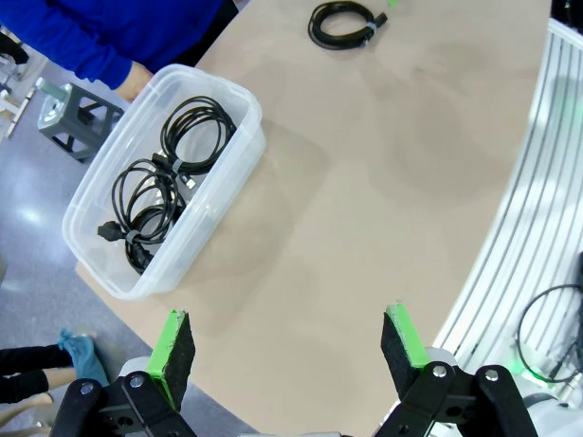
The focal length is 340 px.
Can you see whether the metal rail at (536, 211) or the surface at (423, 369) is farther from the camera?
(A) the surface at (423, 369)
(B) the metal rail at (536, 211)
B
Not the pixel distance, the real one: how far is the surface at (50, 94) from the metal rail at (536, 211)?
(A) 200.9cm
(B) 121.2cm
A
Tell me if the surface at (198, 401) is beyond 300cm from the camera.
(A) No
(B) Yes
A
The surface at (133, 131): how much farther than the surface at (182, 337)?
(A) 38.1cm
(B) 25.1cm
A
Measure how far the surface at (133, 131) and the surface at (182, 337) are from each other.
(A) 24.6cm
(B) 47.6cm
B
Do you think the surface at (397, 48) or the surface at (50, 94) is closer to the camera?
(A) the surface at (50, 94)
(B) the surface at (397, 48)
B
What's the camera's distance to the surface at (125, 82)?
(A) 16.1cm
(B) 33.3cm
(C) 68.8cm
(D) 141.9cm
C
